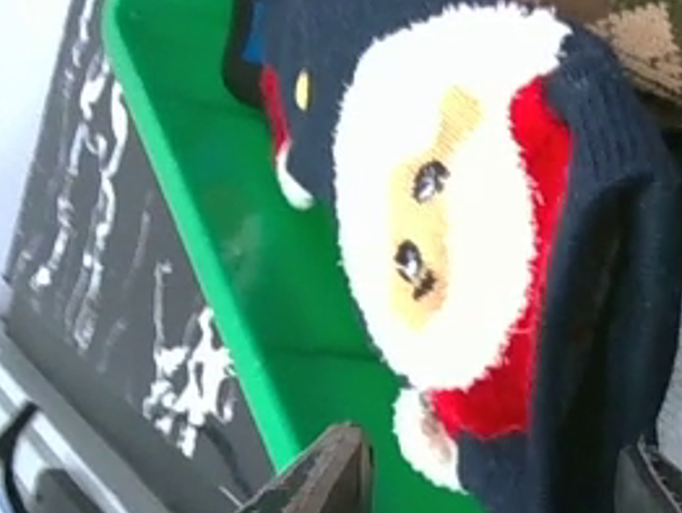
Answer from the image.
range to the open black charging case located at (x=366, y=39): not in the image
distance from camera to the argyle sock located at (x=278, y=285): argyle sock not visible
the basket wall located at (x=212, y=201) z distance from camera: 325 mm
